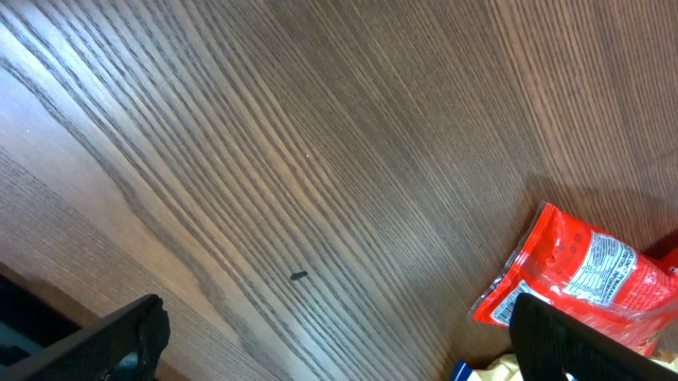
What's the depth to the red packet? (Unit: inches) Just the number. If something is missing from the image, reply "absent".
9
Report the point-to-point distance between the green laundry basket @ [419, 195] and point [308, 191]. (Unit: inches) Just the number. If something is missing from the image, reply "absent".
absent
